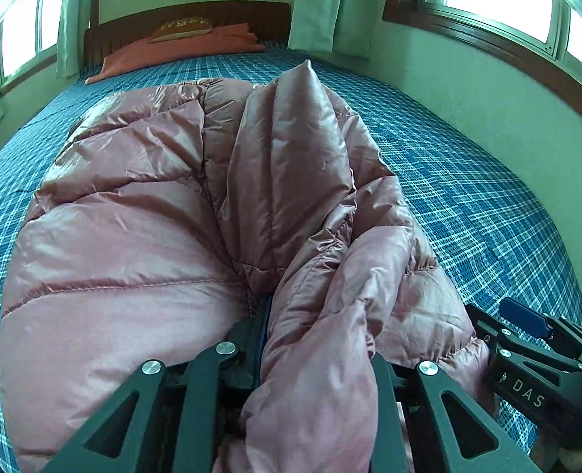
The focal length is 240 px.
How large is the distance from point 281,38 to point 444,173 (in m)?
1.641

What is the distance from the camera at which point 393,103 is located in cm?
51.9

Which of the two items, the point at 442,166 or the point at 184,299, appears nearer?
the point at 184,299

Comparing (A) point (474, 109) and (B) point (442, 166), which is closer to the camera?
(B) point (442, 166)

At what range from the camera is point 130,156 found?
0.148m

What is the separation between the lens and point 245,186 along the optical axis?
133 millimetres

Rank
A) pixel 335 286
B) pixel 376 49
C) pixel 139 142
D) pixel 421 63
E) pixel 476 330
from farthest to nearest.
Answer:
1. pixel 376 49
2. pixel 421 63
3. pixel 139 142
4. pixel 476 330
5. pixel 335 286

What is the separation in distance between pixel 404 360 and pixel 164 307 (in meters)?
0.121

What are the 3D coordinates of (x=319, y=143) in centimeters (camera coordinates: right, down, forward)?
(1.4, -4.6, 11.5)

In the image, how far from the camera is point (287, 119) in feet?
0.391

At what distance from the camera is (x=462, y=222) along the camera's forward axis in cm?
24.0

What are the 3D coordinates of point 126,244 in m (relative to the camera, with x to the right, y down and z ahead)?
(-0.102, 0.004, 0.127)

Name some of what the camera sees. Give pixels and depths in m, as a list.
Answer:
- pink quilted puffer jacket (141, 208): 0.144 m

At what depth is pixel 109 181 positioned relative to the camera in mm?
141

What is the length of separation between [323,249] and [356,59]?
1068mm

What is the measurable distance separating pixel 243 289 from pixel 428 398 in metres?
0.116

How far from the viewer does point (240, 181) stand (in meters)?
0.135

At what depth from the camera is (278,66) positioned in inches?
27.37
